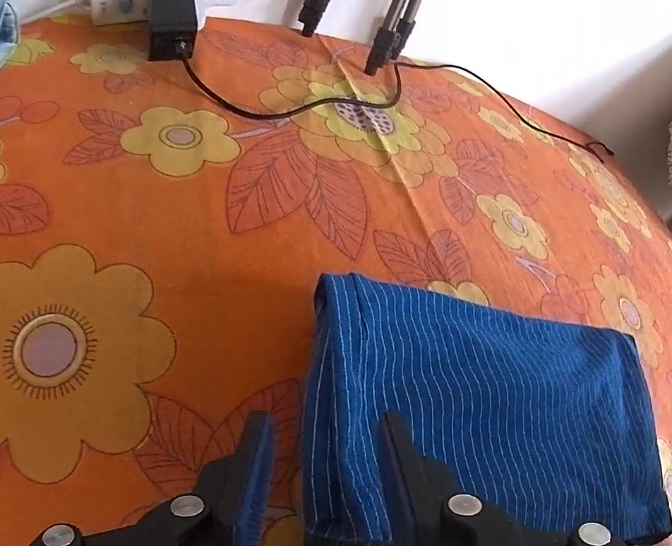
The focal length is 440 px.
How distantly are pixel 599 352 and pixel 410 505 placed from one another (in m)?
0.189

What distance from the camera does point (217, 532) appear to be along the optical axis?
67 mm

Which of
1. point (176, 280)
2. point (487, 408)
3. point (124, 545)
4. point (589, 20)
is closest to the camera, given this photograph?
point (124, 545)

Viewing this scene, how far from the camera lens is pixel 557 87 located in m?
0.575

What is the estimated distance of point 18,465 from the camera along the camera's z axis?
0.371 feet

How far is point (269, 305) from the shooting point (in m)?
0.194

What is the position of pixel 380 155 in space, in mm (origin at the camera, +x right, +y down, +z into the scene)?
(33, -86, 309)

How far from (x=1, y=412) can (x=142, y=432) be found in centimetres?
5.9

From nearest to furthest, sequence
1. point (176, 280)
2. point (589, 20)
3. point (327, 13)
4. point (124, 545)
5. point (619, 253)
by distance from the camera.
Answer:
1. point (124, 545)
2. point (176, 280)
3. point (619, 253)
4. point (327, 13)
5. point (589, 20)

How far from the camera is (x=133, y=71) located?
0.928 ft

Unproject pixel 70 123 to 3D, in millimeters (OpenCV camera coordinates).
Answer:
(-166, -98, 227)

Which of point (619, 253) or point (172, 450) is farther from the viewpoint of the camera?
point (619, 253)

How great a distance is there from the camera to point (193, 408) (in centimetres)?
15.3

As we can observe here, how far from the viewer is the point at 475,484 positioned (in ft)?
0.464

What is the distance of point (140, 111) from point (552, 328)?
282 mm

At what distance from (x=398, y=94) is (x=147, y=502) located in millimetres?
385

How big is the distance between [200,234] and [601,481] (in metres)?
0.222

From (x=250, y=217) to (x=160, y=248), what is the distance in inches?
2.04

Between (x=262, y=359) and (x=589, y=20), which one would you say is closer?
(x=262, y=359)

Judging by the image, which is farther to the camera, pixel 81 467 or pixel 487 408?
pixel 487 408

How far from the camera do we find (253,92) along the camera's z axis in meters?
0.308

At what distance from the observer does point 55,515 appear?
4.27 inches

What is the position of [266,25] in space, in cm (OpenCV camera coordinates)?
(-7.3, -27.2, 41.5)
